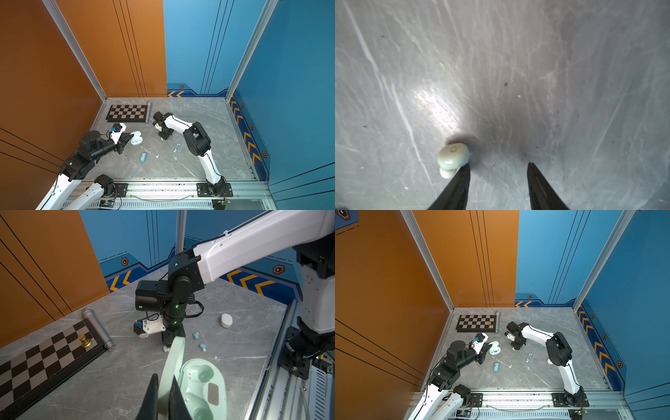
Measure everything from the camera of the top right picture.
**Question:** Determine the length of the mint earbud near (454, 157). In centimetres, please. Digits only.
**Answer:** 2.6

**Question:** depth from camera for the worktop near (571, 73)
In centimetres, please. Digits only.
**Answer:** 7.9

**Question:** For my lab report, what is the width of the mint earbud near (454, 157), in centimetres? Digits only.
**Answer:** 1.9

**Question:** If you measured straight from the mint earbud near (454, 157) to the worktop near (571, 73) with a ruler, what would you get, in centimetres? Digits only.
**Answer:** 9.7

